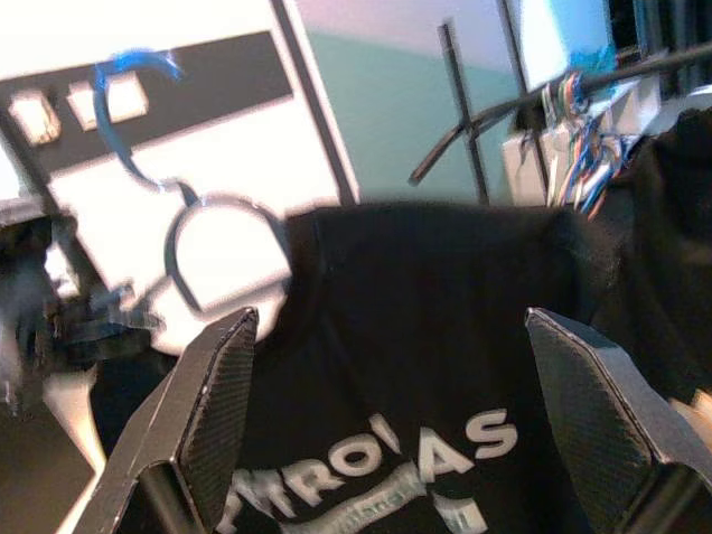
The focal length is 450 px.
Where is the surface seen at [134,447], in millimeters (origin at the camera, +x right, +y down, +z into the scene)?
(-35, 28, 71)

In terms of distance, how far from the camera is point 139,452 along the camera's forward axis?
0.069m

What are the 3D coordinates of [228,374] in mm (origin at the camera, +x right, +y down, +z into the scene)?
(-25, 21, 89)

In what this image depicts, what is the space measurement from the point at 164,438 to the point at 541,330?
0.083 m

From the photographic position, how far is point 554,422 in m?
0.101

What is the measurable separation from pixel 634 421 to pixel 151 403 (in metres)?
0.082

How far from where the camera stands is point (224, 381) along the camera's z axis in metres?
0.086

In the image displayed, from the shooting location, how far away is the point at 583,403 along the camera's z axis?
86mm

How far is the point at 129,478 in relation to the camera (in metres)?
0.067

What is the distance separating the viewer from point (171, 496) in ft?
0.227

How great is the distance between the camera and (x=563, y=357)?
9.5 cm

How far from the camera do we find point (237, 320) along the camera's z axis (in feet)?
0.344

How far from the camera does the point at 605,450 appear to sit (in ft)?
0.259

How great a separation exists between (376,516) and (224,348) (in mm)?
274

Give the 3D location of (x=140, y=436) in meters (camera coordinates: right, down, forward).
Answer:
(-0.035, 0.027, 0.072)
